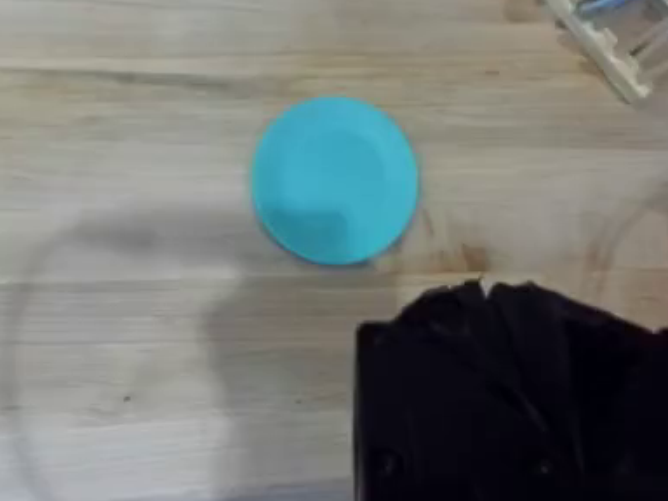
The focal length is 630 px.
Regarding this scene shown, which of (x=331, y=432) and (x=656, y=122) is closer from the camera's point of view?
(x=331, y=432)

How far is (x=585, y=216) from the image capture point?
471 millimetres

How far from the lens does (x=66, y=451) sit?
401mm

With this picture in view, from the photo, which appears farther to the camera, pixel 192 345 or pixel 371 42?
pixel 371 42

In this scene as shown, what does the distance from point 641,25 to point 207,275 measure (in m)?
0.376

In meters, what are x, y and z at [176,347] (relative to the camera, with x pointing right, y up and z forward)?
(-0.103, -0.063, 0.416)

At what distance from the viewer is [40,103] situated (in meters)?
0.410

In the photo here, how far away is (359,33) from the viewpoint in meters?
0.448

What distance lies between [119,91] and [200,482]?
262mm

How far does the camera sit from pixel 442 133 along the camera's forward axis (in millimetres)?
455

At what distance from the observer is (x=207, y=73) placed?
1.406 feet

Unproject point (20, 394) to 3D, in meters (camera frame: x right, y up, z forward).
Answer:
(-0.196, -0.089, 0.397)

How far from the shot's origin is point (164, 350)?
41.4 centimetres

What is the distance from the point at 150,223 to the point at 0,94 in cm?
12.3

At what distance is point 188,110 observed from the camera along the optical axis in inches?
16.74

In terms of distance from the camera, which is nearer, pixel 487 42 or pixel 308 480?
pixel 308 480

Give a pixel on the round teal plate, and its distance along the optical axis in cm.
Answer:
(333,180), 43.5 cm

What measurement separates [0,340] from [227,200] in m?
0.165
